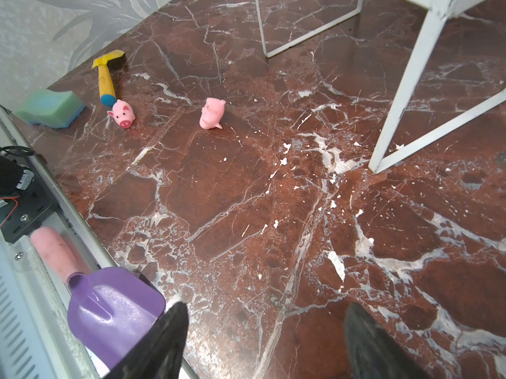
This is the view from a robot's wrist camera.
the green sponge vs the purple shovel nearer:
purple shovel
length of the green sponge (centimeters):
12
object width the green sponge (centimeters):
7
